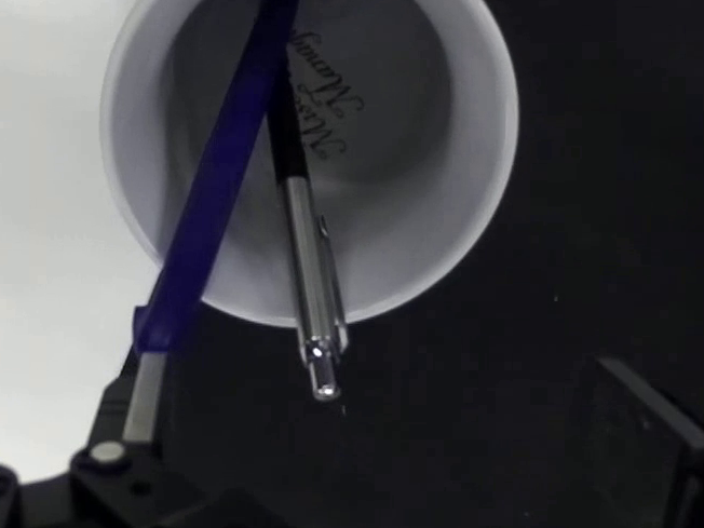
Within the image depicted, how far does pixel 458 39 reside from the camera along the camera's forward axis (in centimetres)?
16.9

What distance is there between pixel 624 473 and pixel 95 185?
0.19 meters

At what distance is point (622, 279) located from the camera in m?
0.28

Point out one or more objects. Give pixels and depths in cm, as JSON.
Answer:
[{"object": "blue pen", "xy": [220, 163], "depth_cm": 17.5}, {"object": "silver pen", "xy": [311, 249], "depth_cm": 17.4}]

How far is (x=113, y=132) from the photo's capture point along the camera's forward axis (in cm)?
15.4

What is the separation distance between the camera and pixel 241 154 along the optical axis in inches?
7.06

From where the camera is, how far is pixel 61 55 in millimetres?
243

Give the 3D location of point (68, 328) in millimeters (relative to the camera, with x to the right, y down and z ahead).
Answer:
(-113, 26, 281)

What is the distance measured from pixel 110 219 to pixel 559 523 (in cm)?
22.3

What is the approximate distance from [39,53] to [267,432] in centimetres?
17.0

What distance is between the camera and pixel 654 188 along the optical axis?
0.27 metres

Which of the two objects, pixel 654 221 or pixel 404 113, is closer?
pixel 404 113

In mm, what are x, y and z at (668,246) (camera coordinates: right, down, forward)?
(108, -6, 281)

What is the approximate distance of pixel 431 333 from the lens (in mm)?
288

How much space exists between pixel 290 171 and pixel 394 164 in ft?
0.20

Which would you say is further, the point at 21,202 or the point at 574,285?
the point at 574,285

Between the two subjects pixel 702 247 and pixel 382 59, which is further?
pixel 702 247

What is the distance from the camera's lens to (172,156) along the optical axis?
19.3 cm
